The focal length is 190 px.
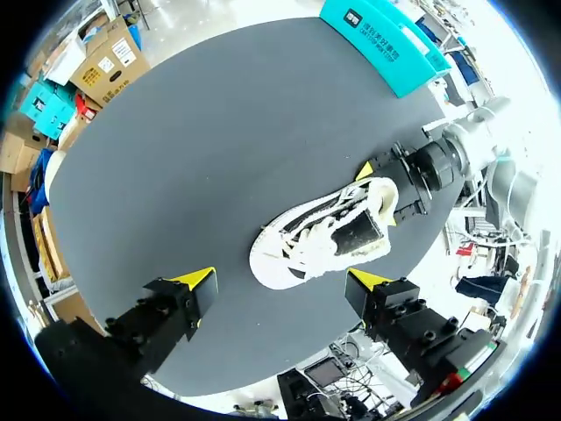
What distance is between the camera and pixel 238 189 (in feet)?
0.892

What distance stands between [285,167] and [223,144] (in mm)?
104

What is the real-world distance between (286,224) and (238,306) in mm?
161

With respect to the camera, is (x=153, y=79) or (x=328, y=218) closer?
(x=328, y=218)

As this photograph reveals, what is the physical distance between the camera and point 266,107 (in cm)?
28.2

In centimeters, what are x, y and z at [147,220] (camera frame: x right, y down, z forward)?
(-21.9, 2.3, 24.4)

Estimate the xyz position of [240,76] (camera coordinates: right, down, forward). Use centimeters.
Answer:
(-7.7, -23.9, 27.5)

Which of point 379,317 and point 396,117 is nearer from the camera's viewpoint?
point 379,317

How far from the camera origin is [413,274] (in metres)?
1.262

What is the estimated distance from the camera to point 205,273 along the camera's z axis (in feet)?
0.320

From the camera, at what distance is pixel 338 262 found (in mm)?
209

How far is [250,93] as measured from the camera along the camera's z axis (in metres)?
0.278

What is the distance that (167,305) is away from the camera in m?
0.059

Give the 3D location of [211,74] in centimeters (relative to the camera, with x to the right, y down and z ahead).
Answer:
(-13.3, -24.9, 26.5)

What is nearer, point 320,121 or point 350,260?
point 350,260

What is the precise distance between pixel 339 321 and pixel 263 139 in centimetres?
36.2

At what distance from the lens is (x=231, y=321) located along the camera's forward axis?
26.5cm

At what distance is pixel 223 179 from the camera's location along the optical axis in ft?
0.880

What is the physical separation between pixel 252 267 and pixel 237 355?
0.202 meters

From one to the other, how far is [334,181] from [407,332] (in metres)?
0.275

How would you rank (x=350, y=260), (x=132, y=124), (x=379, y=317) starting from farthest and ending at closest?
1. (x=132, y=124)
2. (x=350, y=260)
3. (x=379, y=317)

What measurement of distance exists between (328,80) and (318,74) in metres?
0.024

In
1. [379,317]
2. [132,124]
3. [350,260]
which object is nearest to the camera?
[379,317]
